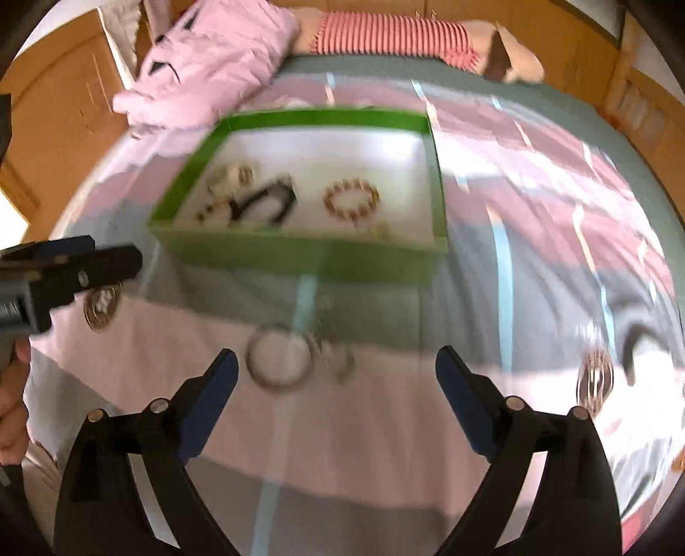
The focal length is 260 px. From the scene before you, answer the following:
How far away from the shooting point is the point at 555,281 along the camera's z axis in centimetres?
20.5

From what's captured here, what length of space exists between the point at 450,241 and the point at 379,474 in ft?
0.76

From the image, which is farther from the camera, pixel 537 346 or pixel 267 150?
pixel 267 150

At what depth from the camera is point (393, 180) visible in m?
0.30

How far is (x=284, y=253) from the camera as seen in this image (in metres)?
0.21

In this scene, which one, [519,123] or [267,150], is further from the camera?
[519,123]

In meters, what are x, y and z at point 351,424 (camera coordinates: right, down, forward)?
(0.010, 0.115, 0.186)

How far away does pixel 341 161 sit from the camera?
32.4 cm

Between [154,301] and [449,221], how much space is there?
0.34 metres

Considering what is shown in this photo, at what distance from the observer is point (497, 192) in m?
0.28

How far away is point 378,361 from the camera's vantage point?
0.684 feet

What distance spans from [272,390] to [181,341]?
0.11 m

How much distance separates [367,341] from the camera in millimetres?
217

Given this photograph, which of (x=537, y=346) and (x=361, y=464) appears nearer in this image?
(x=361, y=464)

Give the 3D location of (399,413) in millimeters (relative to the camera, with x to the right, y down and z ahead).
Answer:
(49, 107, 187)

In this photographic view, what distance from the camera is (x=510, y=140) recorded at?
358mm

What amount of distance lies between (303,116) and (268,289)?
0.23m
